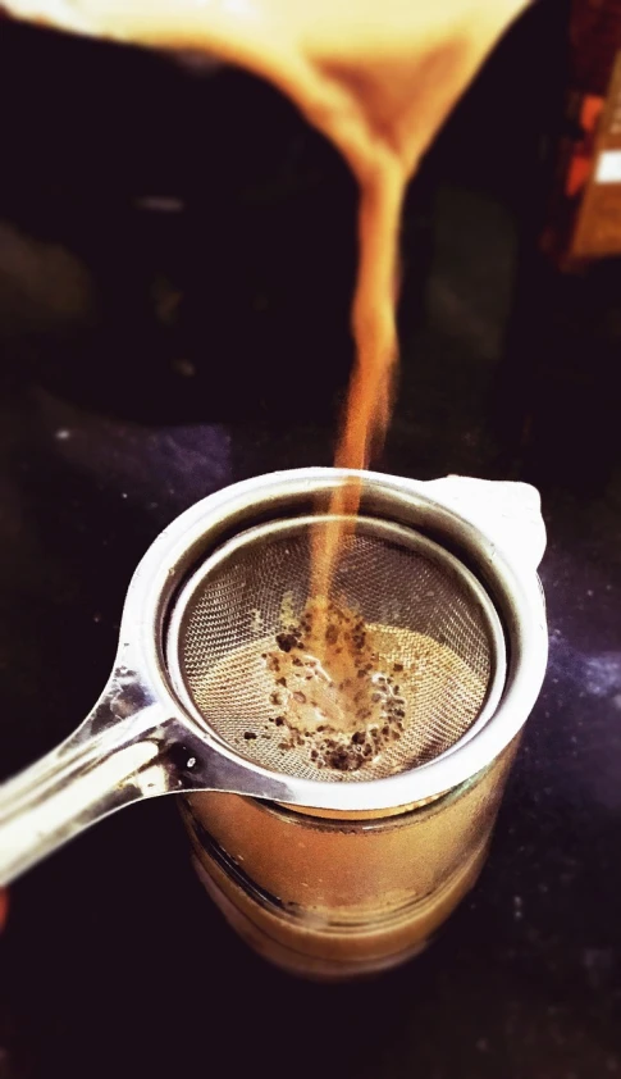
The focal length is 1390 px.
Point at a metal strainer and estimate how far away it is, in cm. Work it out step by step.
Location: (366, 586)
Edges: (169, 637), (502, 652)
Size in pixels = sqrt((502 - 169)^2 + (652 - 637)^2) = 333 px
Actual size ≈ 6.1 cm
Depth = focal length * actual size / size in pixels = 1390 * 6.1 / 333 = 25.5 cm
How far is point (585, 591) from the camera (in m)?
0.284
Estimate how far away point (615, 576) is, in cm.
28.8
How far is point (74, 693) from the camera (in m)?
0.265
